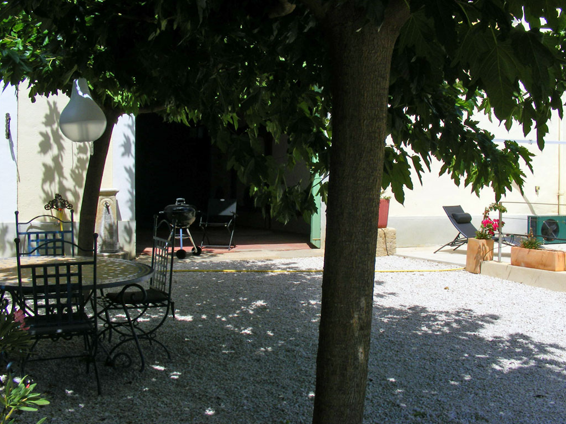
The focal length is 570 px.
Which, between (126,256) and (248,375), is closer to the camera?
(248,375)

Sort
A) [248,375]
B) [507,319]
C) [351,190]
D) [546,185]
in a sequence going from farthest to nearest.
[546,185]
[507,319]
[248,375]
[351,190]

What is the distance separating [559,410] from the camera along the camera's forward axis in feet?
11.4

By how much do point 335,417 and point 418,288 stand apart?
207 inches

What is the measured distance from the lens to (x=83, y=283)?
150 inches

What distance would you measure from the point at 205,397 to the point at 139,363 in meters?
0.83

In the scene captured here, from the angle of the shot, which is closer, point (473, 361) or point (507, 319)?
point (473, 361)

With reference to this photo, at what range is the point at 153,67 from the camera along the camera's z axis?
108 inches

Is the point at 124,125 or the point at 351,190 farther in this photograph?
the point at 124,125

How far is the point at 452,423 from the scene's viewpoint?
327 centimetres

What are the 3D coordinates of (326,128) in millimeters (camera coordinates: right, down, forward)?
(274, -521, 3528)

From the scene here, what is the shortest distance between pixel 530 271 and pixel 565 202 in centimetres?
618

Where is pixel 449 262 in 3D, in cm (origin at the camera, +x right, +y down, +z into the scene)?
(268, 82, 909)

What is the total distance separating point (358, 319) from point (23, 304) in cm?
244

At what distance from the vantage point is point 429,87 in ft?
9.70

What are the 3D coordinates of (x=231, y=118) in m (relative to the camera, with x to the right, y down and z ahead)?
(-0.38, -0.68, 4.11)

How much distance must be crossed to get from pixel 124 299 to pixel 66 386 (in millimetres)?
717

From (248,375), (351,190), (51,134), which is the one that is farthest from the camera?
(51,134)

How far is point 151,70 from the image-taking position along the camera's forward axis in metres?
2.76

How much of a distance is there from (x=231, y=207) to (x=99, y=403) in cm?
679

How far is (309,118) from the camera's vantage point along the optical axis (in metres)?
3.05

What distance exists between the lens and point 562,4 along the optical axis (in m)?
1.84

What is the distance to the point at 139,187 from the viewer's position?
16.5 m
